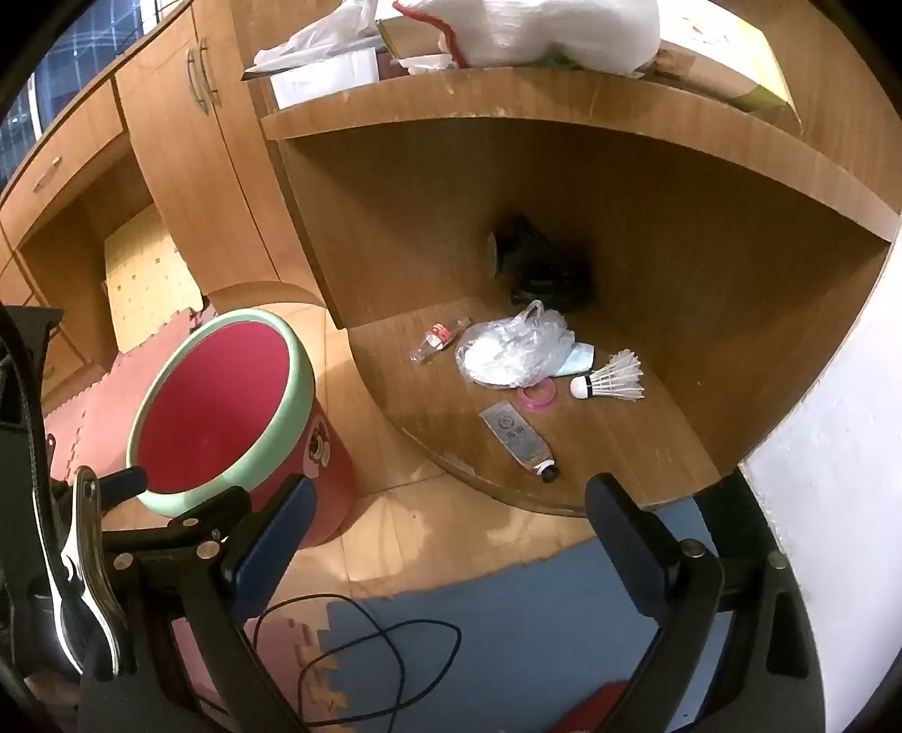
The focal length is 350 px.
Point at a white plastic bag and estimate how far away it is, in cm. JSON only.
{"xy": [521, 349], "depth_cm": 38.7}
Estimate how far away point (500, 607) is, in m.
0.372
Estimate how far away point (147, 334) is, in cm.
87.1
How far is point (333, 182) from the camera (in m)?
0.357
